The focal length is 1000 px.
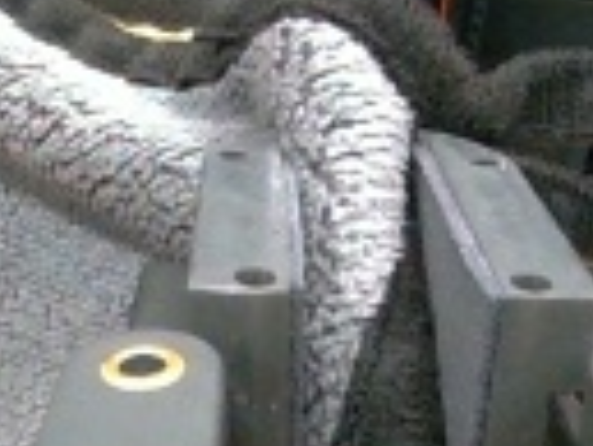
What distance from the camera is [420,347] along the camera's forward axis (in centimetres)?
9.3

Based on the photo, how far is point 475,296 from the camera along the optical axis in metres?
0.081

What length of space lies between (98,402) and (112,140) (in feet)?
0.205

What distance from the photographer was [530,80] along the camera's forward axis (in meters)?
0.113

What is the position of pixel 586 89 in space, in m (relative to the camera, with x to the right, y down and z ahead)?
(0.032, -0.015, 0.110)

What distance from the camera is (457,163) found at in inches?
3.91

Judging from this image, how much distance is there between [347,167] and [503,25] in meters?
1.794

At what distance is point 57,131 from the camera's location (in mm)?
128

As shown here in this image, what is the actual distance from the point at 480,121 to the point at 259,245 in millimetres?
40

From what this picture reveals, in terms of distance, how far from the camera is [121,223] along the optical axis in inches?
4.78

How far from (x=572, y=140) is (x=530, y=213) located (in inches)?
0.91

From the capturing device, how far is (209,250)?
84mm

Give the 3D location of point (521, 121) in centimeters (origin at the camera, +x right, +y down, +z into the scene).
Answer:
(2.5, -1.1, 11.2)

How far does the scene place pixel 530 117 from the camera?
112mm

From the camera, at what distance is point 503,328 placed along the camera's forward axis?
0.077m

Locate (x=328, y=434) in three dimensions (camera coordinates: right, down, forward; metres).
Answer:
(0.003, 0.019, 0.091)

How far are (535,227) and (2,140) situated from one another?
0.079m
